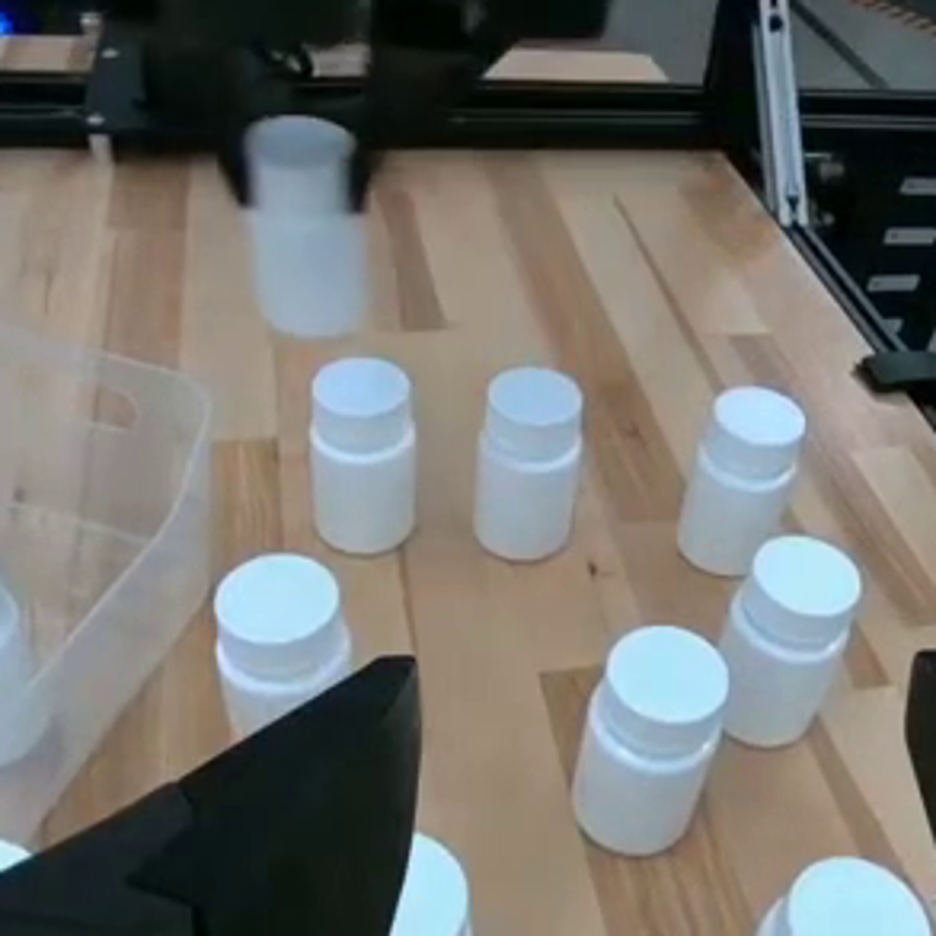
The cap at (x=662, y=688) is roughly 3 centimetres across.
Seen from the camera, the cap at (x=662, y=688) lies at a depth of 29 centimetres.
